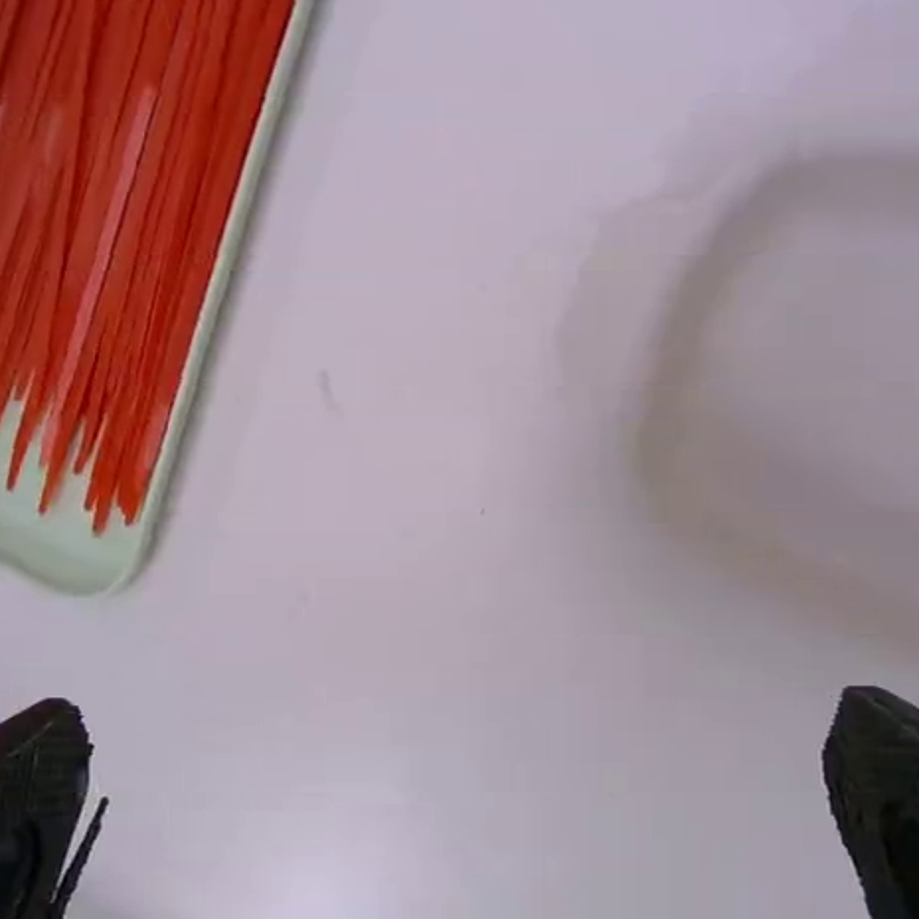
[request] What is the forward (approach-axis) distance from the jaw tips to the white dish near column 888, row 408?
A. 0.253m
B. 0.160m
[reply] B.
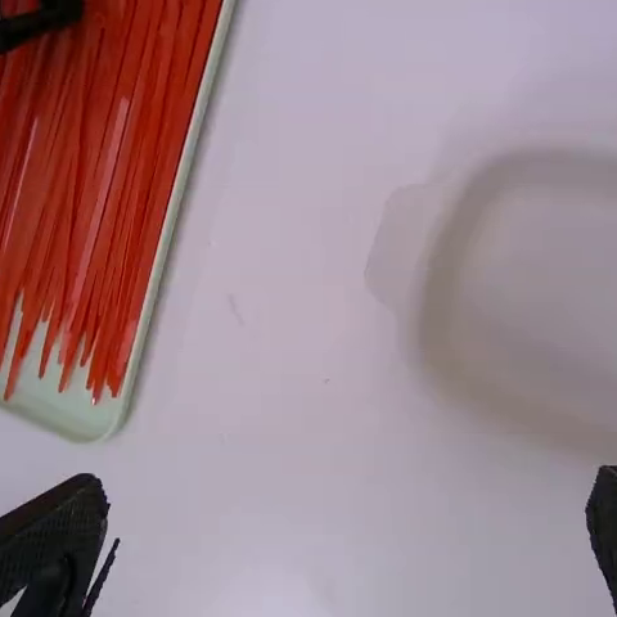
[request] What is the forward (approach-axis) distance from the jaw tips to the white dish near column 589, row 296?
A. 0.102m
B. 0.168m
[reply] B.
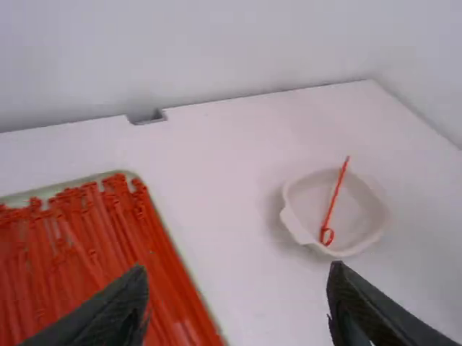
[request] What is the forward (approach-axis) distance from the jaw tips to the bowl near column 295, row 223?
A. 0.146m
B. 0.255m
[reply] B.
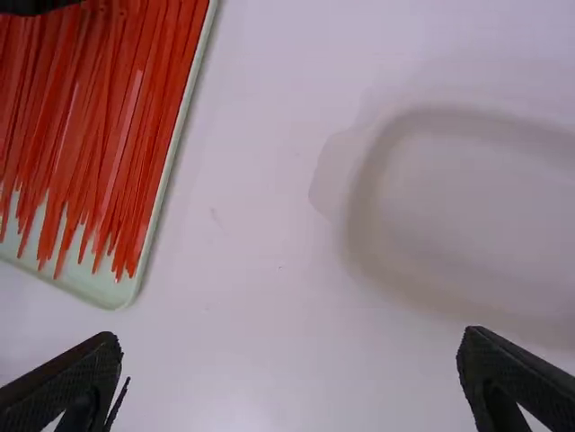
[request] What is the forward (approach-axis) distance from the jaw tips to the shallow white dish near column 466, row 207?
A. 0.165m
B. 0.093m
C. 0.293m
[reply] A.
